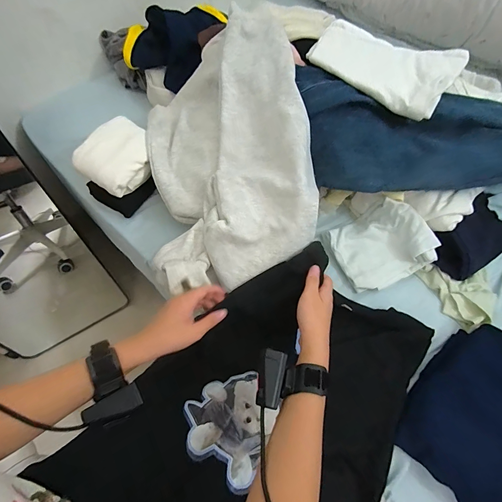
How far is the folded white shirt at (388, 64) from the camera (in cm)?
60.8
